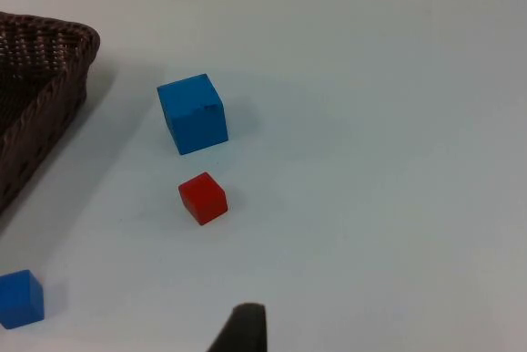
Would pushing the small blue cube @ column 20, row 298 toward the red cube @ column 202, row 197 send it rightward in this image?

yes

Printing this photo line by line beginning at the top, would the red cube @ column 202, row 197 start printing earlier than the small blue cube @ column 20, row 298?

yes

If I exchange the positions of the small blue cube @ column 20, row 298 and the red cube @ column 202, row 197, which way does the red cube @ column 202, row 197 travel in this photo, right or left?

left

Where would you grab the basket @ column 45, row 93, its right or left side, to pull it out toward the nearest side edge of the image?

left

